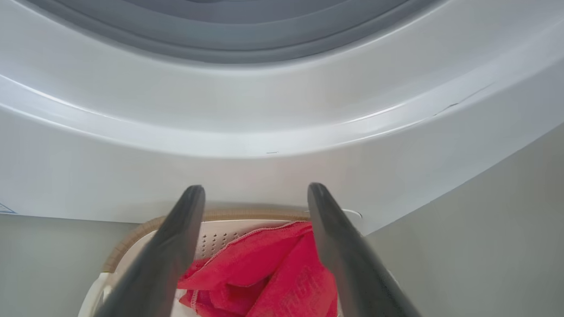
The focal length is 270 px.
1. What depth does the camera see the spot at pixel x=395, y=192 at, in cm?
approximately 29.8 centimeters
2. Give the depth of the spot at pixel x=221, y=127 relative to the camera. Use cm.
approximately 21.0 centimeters
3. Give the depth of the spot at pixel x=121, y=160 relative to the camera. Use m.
approximately 0.215 meters
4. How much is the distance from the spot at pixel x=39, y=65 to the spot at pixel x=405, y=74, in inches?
approximately 9.2 inches
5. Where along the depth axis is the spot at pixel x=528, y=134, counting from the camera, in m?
approximately 0.214 meters
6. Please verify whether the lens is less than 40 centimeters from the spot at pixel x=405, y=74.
yes
